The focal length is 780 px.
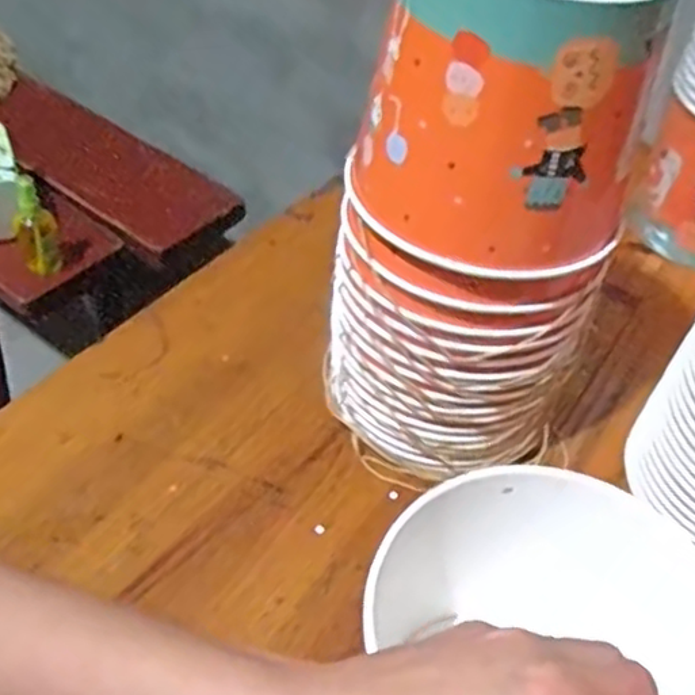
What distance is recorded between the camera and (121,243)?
1017 millimetres

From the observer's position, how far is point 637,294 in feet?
2.287

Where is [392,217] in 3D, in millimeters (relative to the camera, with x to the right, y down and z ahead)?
(24, -69, 431)

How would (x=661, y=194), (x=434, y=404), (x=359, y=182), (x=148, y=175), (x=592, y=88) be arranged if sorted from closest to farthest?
(x=592, y=88) → (x=359, y=182) → (x=434, y=404) → (x=661, y=194) → (x=148, y=175)

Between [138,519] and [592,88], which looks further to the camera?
[138,519]

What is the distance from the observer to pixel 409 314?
46.3 centimetres

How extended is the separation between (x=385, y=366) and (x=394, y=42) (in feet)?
0.608

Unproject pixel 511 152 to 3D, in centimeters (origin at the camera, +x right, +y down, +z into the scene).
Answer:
(7.8, -9.2, 38.1)

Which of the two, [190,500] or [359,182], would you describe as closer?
[359,182]

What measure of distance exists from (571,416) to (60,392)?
386mm

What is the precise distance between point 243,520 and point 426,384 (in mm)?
152

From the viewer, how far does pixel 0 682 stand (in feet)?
0.897

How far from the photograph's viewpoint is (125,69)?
1474 mm

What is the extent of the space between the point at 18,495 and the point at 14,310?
560 millimetres

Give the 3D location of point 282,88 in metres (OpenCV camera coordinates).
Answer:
(-0.103, -0.405, 1.266)

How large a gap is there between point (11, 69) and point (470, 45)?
1124 millimetres

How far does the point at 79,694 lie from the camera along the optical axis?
0.269 m

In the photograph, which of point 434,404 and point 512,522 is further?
point 434,404

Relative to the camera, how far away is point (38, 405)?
56.1 cm

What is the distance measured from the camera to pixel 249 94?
132.5 cm

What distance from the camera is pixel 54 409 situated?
0.559 m

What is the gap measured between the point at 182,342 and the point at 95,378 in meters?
0.072

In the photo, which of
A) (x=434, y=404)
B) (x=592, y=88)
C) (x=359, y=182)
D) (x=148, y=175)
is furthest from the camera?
(x=148, y=175)
